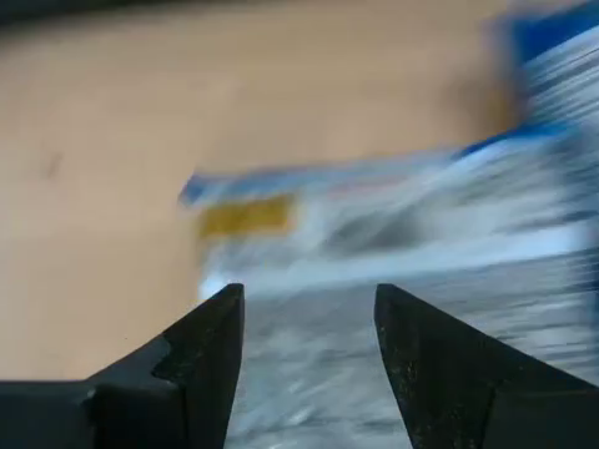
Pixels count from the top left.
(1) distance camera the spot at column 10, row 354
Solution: 163 millimetres
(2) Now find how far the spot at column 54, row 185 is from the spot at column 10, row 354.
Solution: 76 millimetres
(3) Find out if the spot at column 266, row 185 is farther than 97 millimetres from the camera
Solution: yes
